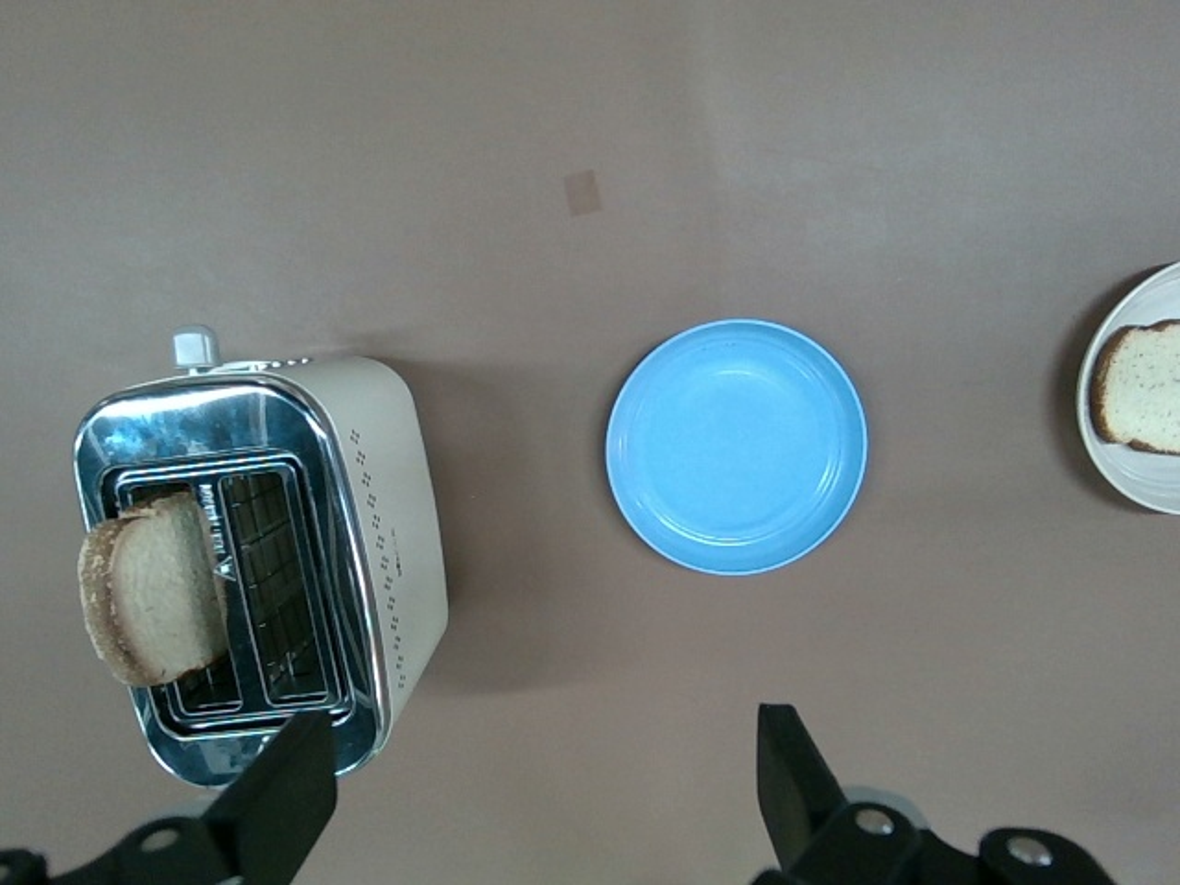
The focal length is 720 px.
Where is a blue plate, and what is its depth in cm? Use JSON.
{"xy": [734, 434], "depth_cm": 55.8}
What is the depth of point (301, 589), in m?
0.435
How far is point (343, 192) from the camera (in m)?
0.536
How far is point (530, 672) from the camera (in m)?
0.606
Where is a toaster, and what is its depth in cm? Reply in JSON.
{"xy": [297, 452], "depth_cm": 38.7}
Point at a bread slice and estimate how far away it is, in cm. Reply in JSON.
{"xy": [153, 594], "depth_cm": 37.9}
